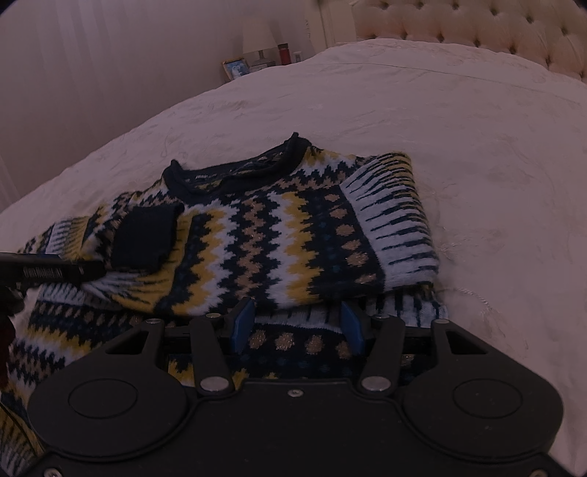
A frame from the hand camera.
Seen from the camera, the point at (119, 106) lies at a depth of 97 centimetres.
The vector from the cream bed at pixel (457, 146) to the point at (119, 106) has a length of 137 centimetres.
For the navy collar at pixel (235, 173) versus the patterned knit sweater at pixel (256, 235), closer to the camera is the patterned knit sweater.
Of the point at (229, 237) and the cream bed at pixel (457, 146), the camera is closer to the point at (229, 237).
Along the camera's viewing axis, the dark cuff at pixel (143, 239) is 20 centimetres out.
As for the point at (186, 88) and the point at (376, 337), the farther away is the point at (186, 88).
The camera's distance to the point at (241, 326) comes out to 10 centimetres.
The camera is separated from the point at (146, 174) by 37 centimetres.
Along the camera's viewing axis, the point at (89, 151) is 96 centimetres out.
